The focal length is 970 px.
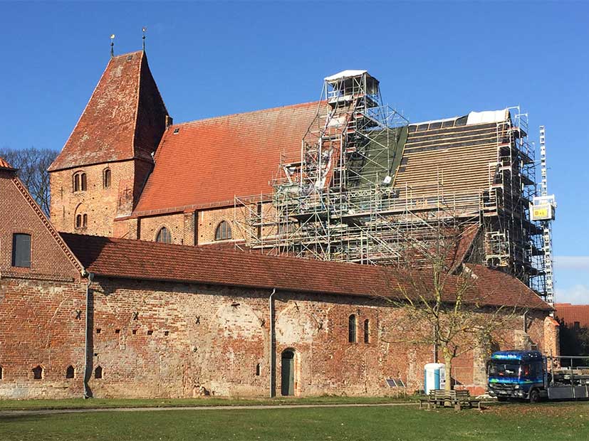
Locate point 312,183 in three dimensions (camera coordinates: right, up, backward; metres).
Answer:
(0.99, 2.04, -53.80)

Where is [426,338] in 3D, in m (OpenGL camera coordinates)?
(5.18, -4.63, -37.75)

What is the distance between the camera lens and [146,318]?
32915 millimetres

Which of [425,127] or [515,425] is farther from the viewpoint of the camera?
[425,127]

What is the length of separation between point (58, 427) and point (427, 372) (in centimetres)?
1935

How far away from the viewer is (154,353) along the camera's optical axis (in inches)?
1293

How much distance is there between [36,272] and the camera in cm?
3143

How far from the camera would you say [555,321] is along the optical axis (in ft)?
156

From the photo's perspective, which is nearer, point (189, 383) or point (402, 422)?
point (402, 422)

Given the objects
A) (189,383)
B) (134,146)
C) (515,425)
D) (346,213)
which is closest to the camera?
(515,425)

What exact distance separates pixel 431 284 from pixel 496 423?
1676cm

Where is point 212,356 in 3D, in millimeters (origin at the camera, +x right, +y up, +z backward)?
(-2881, -4774, -34105)

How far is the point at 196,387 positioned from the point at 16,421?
11.8m

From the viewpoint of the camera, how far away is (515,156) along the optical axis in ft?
177

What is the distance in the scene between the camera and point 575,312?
71.7 metres

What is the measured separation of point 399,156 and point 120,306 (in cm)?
2635

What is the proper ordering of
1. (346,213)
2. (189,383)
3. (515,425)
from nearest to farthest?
(515,425) < (189,383) < (346,213)

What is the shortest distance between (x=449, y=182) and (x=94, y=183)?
76.6ft

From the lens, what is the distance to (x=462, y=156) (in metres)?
52.9

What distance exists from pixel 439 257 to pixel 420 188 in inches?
556

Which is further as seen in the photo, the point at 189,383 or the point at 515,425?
the point at 189,383

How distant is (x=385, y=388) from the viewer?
38.4 metres

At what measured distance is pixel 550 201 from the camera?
5562 cm
